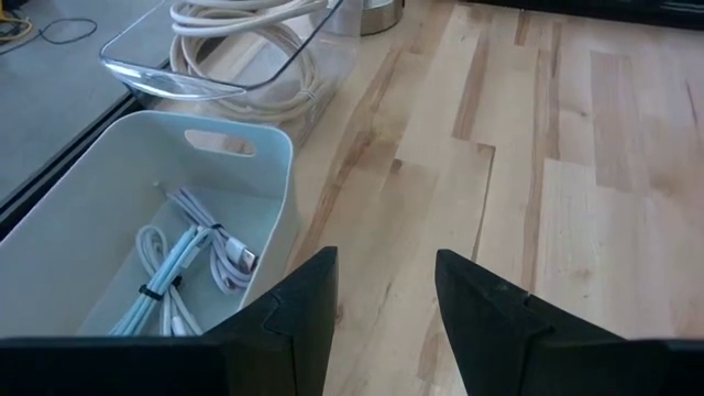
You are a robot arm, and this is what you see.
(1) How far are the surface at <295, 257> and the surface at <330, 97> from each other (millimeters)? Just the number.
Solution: 193
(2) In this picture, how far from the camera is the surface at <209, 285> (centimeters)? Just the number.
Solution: 25.4
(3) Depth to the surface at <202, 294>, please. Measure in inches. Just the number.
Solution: 9.9
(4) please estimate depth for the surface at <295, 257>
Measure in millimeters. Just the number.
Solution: 275
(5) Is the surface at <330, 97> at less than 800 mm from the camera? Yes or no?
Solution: yes
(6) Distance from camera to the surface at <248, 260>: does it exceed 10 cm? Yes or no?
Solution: yes
